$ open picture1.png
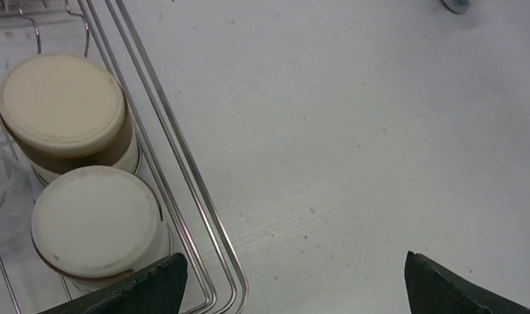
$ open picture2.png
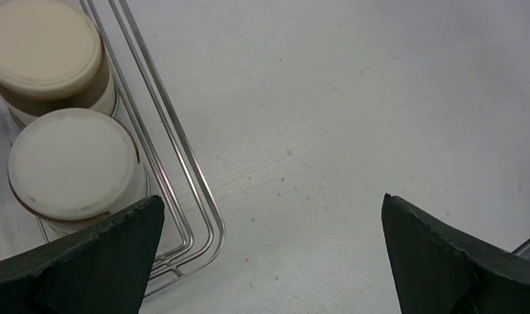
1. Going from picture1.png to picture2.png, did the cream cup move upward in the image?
yes
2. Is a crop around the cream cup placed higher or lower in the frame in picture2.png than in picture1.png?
higher
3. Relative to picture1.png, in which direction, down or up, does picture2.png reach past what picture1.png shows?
down
